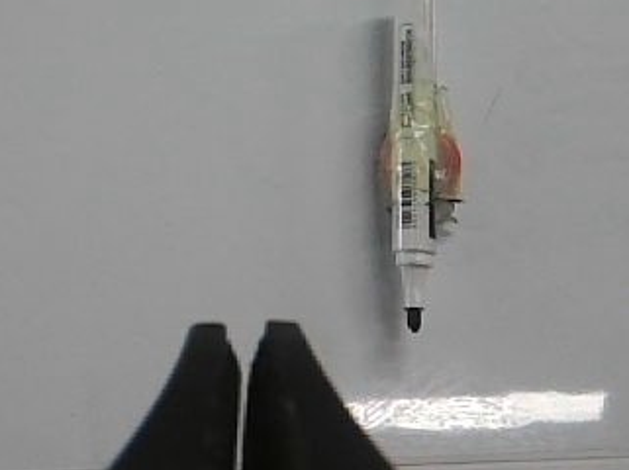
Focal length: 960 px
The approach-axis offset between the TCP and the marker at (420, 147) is 21.3 centimetres.
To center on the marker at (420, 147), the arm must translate right.
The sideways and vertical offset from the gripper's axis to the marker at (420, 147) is 6.5 centimetres right and 5.6 centimetres down.
